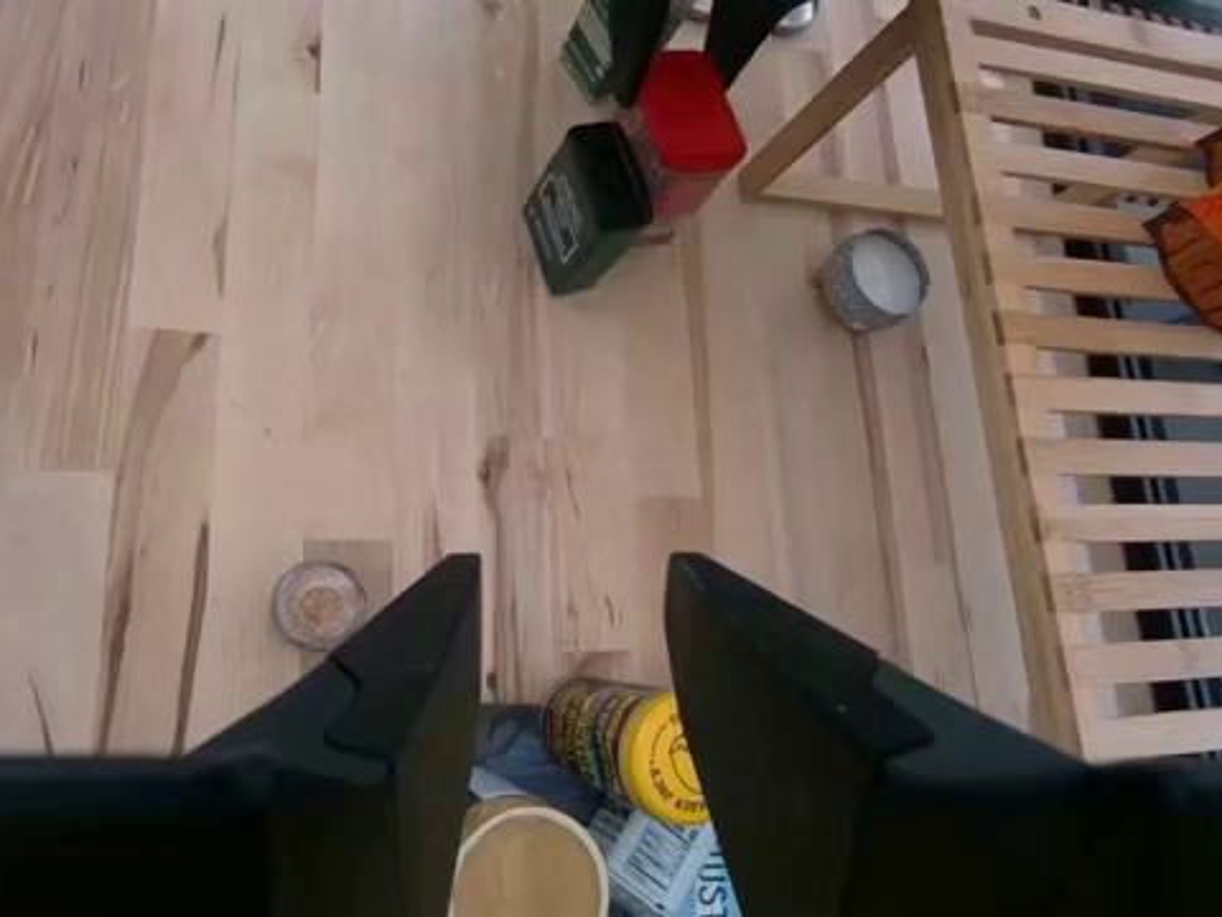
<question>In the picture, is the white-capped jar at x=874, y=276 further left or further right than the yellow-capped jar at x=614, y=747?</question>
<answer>Right.</answer>
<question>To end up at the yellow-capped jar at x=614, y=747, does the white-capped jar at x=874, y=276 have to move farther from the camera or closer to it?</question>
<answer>Closer.</answer>
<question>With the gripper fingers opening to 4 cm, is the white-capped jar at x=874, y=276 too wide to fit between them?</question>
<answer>Yes.</answer>
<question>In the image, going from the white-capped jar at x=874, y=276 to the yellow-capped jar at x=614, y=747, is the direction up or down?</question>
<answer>Down.</answer>
